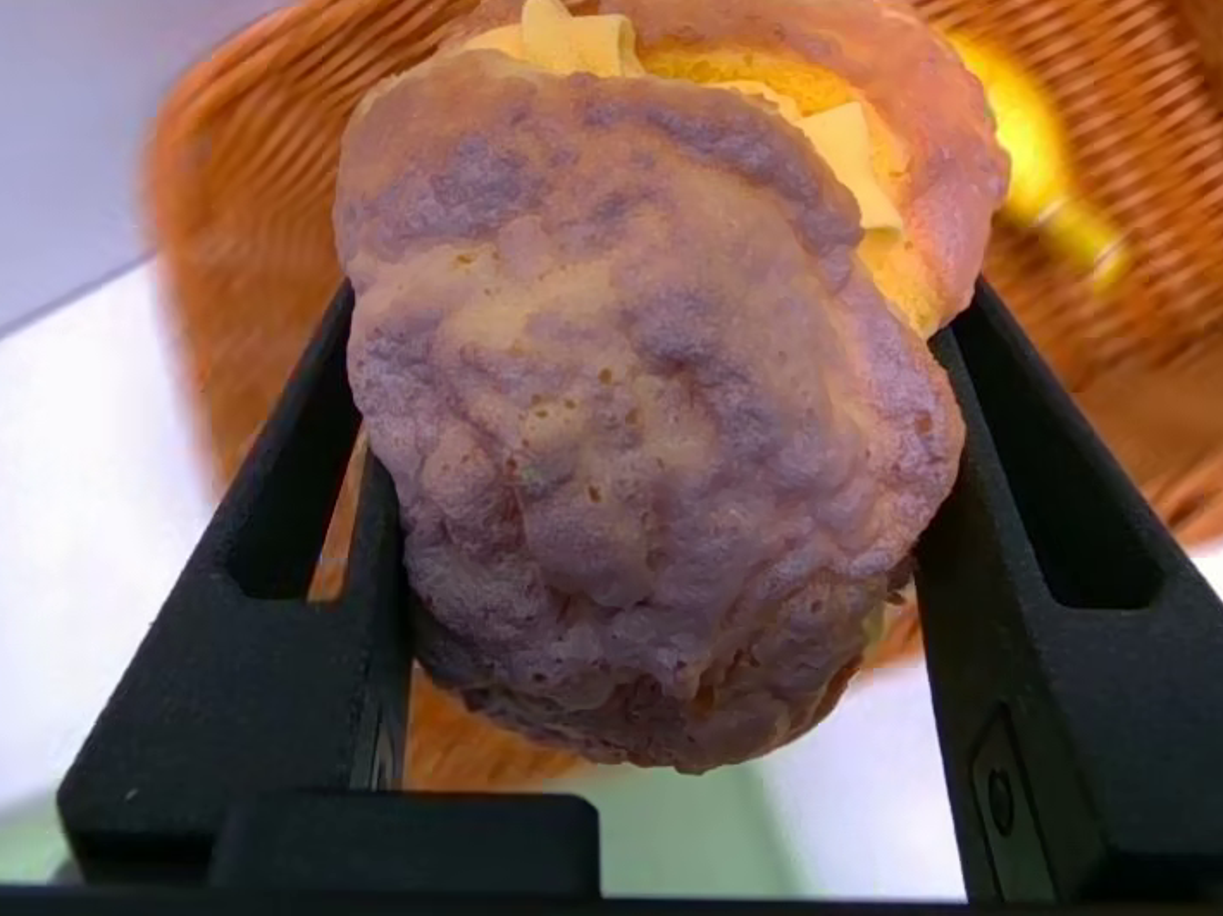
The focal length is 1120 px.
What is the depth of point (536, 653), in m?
0.096
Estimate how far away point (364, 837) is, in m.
0.067
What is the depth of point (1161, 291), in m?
0.282
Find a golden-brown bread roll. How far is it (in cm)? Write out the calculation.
Location: (660, 281)
Edges: (357, 302), (952, 401)
Span in pixels = √((952 − 357)² + (401 − 302)²) = 603 px
Real span ≈ 5.1 cm
Depth = focal length × real span / span in pixels = 1120 × 5.1 / 603 = 9.5 cm
